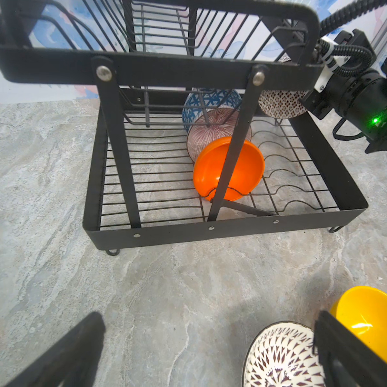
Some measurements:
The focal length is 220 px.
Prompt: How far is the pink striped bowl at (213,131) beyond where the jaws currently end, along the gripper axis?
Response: 30.6 centimeters.

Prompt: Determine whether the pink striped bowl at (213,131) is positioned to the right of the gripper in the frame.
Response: Yes.

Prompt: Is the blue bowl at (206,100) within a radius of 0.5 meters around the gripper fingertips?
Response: Yes.

